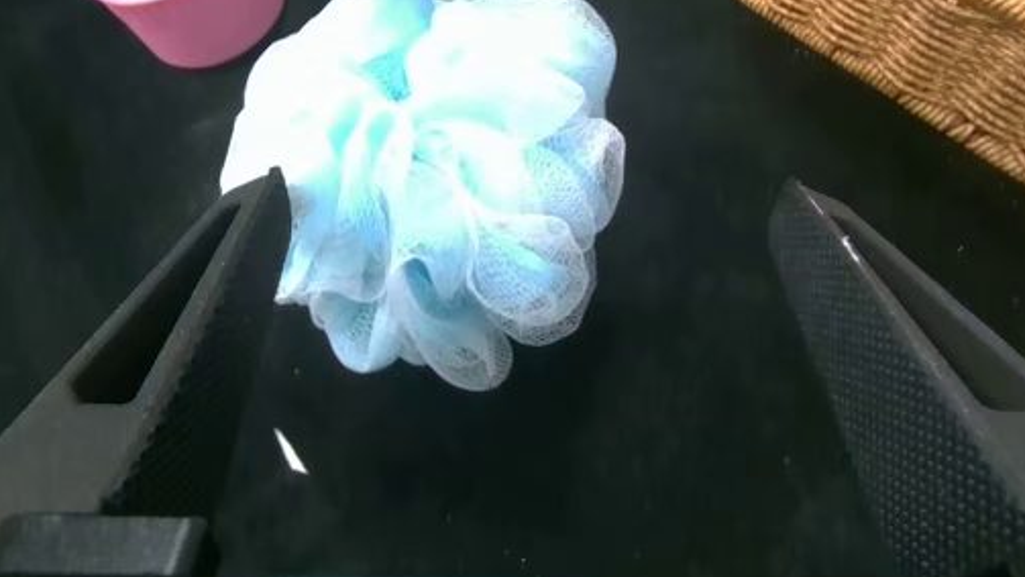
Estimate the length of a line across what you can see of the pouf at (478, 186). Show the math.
Physical size ≈ 12.2 cm
Edge pixels: (230, 143), (614, 210)
Apparent size = √((614 − 230)² + (210 − 143)²) = 390 px
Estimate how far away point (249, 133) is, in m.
0.201
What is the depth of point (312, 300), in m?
0.204
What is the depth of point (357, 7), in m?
0.211
